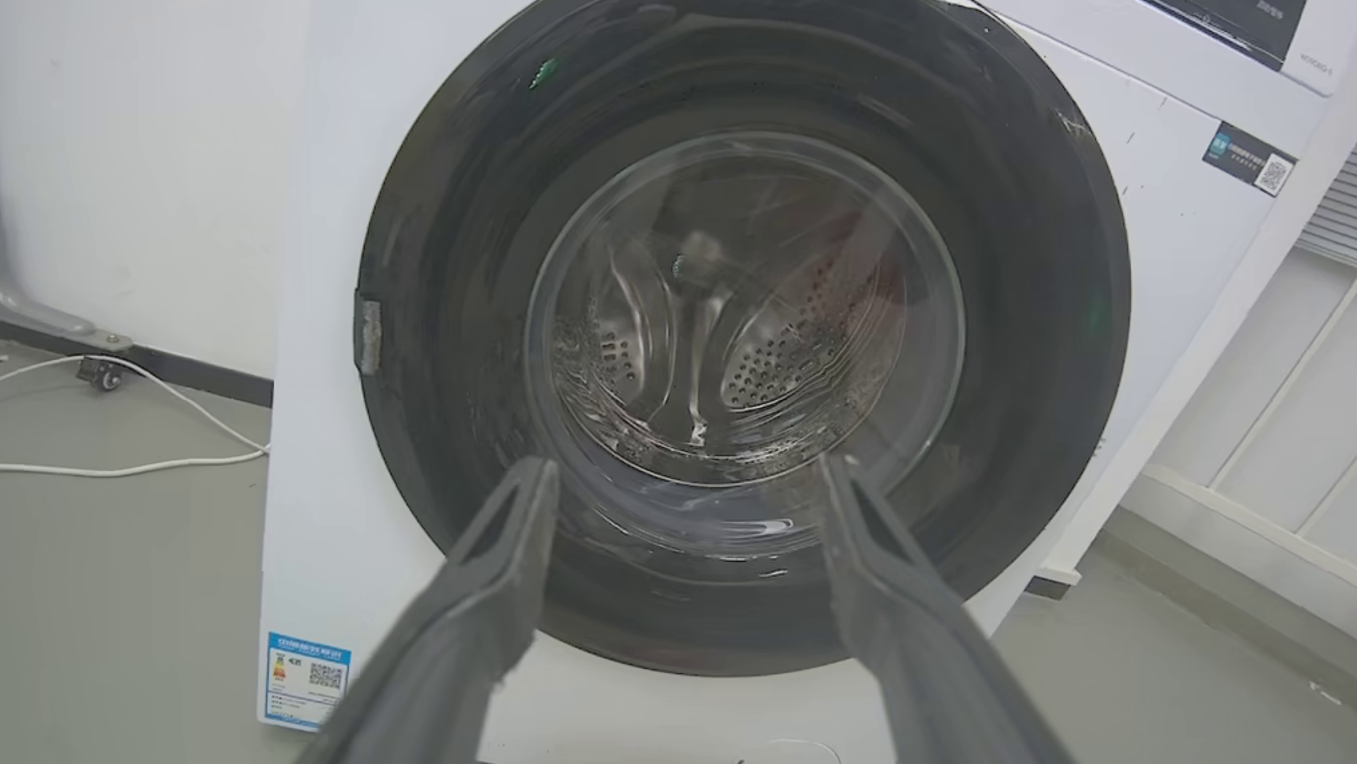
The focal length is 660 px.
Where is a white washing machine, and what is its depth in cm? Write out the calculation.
Location: (734, 224)
Endpoints: (281, 335), (1149, 399)
Apparent size = √((1149 − 281)² + (399 − 335)²) = 870 px
Actual size ≈ 60.9 cm
Distance from the camera = focal length × actual size ÷ apparent size = 660 × 60.9 ÷ 870 = 46.2 cm
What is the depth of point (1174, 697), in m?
1.141
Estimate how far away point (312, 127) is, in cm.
37.2
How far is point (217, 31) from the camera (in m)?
0.827
